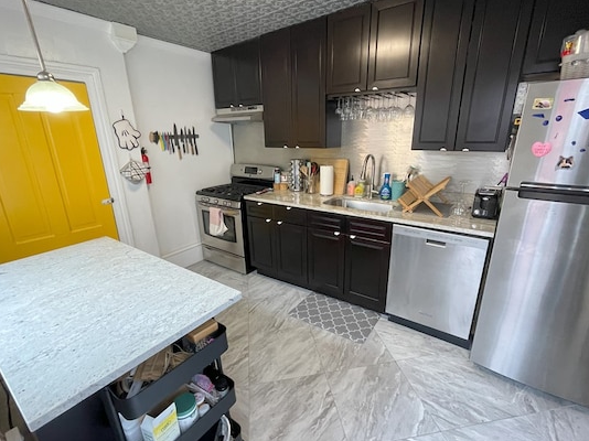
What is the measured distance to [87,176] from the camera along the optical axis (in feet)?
8.26

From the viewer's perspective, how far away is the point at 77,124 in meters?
2.41

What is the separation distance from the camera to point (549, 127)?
1.41m

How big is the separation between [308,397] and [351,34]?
107 inches

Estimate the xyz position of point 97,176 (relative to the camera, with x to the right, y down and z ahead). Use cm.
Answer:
(-179, -39, 258)

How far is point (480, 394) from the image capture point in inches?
68.7

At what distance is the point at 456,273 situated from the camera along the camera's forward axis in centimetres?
196

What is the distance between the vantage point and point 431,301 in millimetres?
2128

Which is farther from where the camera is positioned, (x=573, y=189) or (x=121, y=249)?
(x=121, y=249)

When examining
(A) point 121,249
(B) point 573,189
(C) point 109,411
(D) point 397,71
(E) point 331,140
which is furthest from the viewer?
(E) point 331,140

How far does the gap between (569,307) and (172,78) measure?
3823 millimetres

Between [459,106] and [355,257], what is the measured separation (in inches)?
54.5

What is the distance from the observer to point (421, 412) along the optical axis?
64.4 inches

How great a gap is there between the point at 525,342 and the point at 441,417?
0.70 meters

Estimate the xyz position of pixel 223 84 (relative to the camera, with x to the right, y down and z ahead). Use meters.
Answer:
(-0.83, -1.59, 3.30)

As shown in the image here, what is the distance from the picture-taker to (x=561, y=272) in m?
1.51

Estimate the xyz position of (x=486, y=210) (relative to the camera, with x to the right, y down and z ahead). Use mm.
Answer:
(1376, -73, 1974)

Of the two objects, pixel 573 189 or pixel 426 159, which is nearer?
pixel 573 189

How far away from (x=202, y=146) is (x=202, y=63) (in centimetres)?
93

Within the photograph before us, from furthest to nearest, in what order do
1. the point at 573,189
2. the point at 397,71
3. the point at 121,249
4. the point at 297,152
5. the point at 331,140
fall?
the point at 297,152 → the point at 331,140 → the point at 397,71 → the point at 121,249 → the point at 573,189

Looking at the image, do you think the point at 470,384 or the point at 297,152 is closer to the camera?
the point at 470,384

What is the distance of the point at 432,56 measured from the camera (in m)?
2.01

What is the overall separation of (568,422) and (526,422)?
24 cm
